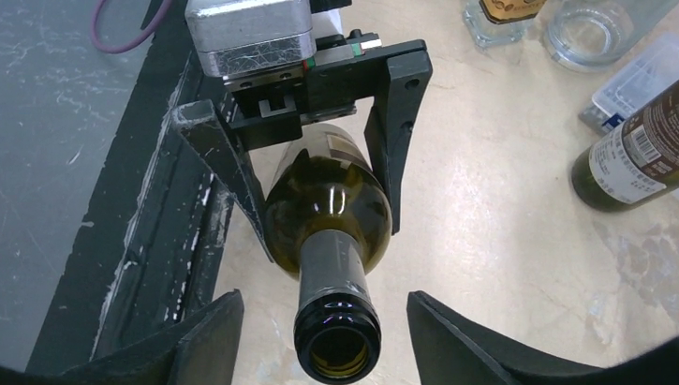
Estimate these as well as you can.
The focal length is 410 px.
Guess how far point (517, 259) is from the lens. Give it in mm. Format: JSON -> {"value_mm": 398}
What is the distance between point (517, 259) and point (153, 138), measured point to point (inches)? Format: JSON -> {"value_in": 15}
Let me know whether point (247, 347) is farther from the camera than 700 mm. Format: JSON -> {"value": false}
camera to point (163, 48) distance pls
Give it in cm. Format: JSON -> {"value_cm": 46}
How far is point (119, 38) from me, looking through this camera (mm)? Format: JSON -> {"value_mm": 463}
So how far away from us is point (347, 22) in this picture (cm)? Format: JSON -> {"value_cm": 50}
